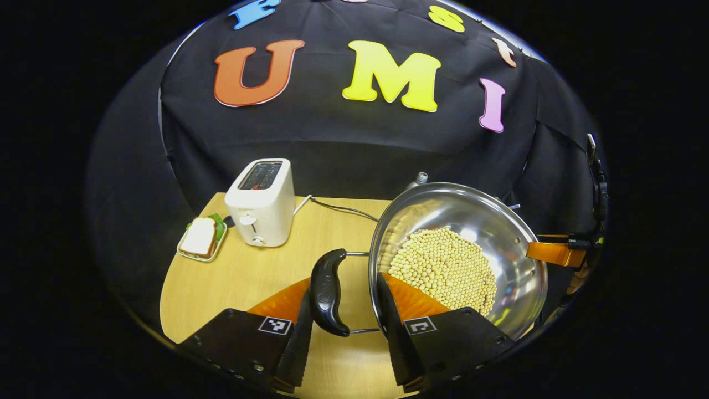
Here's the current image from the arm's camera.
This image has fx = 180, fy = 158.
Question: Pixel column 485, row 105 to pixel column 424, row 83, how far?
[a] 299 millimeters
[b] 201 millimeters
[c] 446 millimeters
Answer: [a]

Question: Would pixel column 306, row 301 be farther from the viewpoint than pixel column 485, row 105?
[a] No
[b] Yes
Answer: [a]

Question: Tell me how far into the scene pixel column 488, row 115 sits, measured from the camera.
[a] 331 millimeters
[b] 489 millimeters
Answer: [b]

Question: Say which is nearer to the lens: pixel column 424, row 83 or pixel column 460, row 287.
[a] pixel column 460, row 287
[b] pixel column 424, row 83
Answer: [a]

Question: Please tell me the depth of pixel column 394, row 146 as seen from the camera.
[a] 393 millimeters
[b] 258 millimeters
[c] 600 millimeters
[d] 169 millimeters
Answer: [c]

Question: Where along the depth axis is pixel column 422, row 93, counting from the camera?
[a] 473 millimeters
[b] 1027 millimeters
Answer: [a]

